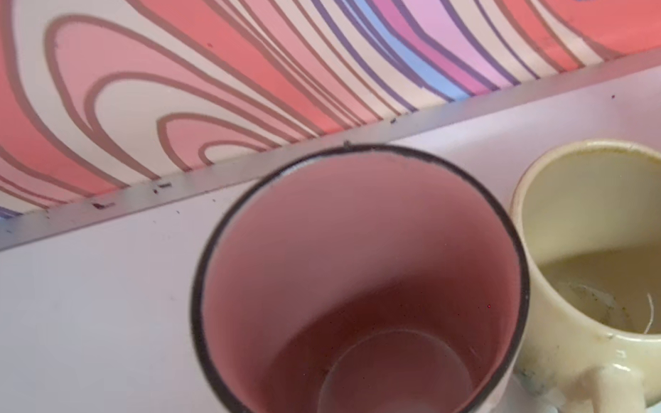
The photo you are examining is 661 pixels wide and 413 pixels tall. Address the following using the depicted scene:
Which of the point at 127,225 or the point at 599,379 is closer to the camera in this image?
the point at 599,379

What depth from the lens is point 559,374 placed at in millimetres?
150

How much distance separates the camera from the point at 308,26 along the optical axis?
1.009ft

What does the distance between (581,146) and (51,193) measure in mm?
306

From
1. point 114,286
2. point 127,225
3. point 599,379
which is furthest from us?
point 127,225

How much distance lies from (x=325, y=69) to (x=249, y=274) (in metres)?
0.20

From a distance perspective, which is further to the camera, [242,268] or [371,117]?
[371,117]

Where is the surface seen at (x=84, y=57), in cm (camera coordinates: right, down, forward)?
(-11.4, -6.6, 29.9)

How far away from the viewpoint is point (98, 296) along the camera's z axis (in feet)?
0.94

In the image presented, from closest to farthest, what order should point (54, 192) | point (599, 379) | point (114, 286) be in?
point (599, 379), point (114, 286), point (54, 192)

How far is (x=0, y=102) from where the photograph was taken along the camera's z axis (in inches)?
12.03

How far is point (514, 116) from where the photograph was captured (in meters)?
0.32

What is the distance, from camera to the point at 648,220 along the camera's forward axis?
173 millimetres

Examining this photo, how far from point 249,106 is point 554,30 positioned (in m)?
0.22

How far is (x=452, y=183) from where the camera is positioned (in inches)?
5.53

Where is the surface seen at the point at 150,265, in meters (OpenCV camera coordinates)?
(-0.090, 0.032, 0.292)

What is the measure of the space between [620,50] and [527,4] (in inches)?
4.07

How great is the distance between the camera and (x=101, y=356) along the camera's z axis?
0.865 ft

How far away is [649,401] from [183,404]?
0.674ft

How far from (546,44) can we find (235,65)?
0.693ft

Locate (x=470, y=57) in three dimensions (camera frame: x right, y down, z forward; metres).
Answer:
(0.099, -0.098, 0.339)

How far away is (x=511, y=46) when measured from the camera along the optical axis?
0.34 meters

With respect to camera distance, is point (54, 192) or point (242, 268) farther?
point (54, 192)
